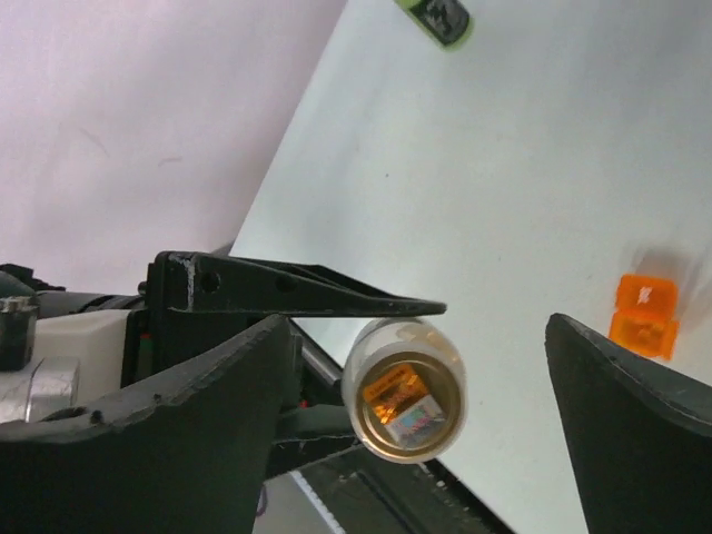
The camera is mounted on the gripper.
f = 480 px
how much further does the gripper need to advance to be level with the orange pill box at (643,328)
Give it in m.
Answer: 0.110 metres
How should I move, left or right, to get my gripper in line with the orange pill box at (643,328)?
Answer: right
